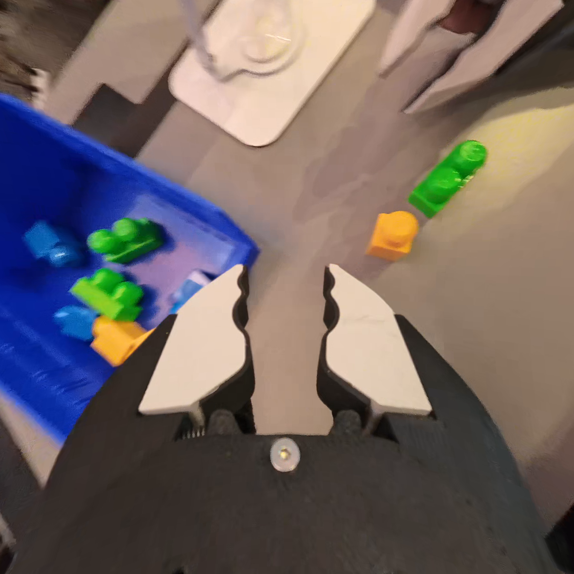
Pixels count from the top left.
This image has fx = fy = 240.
Estimate how far from the lens pixel (104, 120) is.
A. 324 mm B. 153 mm
-> A.
Give me the range from the camera to the orange block located at (392, 235).
A. 429 mm B. 198 mm C. 291 mm D. 630 mm
-> B.
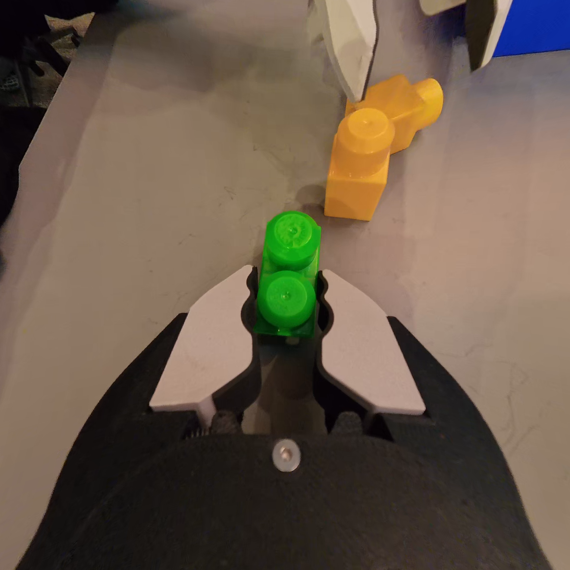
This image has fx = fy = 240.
Estimate how far from the lens pixel (177, 42) is.
A. 59 mm B. 233 mm C. 118 mm D. 30 mm
-> B.
Give me the range from the camera to pixel (232, 184).
A. 90 mm B. 183 mm
-> B.
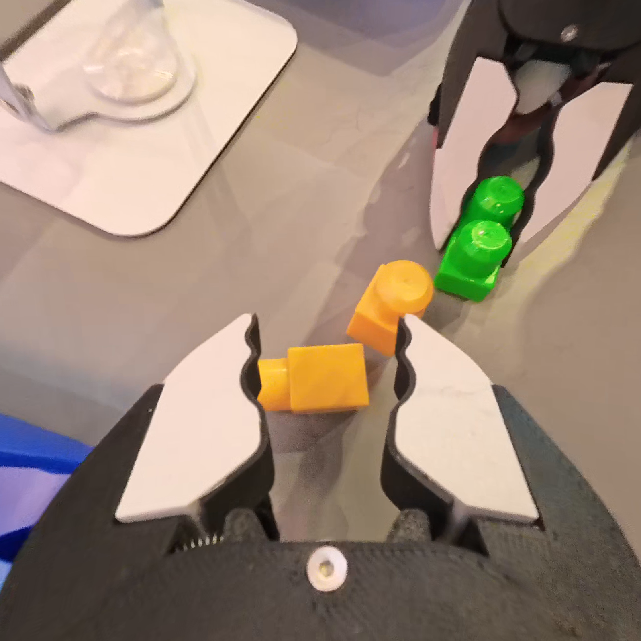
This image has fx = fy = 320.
Estimate how far from the lens the green block located at (476, 245) is.
A. 169 mm B. 101 mm
-> A.
Give me the range from the camera to the orange one-stud block located at (325, 377).
A. 44 mm B. 103 mm C. 157 mm D. 68 mm
-> C.
